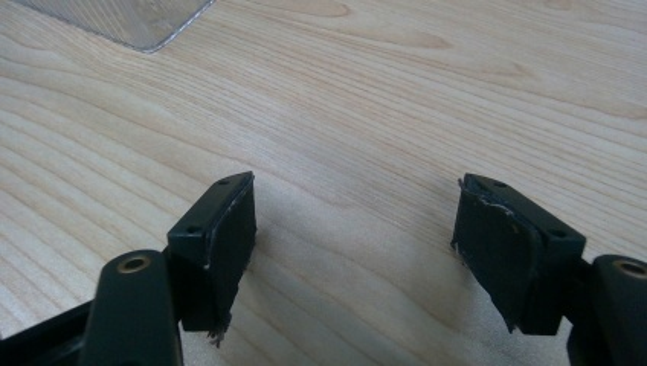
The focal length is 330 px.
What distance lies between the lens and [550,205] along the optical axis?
0.113 m

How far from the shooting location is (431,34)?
15.5cm

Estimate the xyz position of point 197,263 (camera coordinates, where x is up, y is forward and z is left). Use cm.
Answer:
(-1.5, 6.1, 2.3)

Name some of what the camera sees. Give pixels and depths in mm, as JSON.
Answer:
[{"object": "container", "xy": [130, 20], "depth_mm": 139}]

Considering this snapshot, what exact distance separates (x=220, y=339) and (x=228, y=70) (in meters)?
0.107

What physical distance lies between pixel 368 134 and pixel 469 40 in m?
0.074

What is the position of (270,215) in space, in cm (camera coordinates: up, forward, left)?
(-1.1, 11.1, 1.7)

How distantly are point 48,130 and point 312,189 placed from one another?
0.107 metres

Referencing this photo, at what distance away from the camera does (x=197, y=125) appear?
13.0cm

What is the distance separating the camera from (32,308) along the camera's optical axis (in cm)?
9.7

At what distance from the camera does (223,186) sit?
0.081 metres

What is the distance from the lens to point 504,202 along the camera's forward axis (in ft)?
0.241

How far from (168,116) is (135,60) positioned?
0.130ft

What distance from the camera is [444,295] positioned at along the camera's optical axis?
3.89 inches

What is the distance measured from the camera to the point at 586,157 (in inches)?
4.79

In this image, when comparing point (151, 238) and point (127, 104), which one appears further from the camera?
point (127, 104)

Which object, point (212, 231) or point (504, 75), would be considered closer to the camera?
point (212, 231)

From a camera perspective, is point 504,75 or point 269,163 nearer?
point 269,163
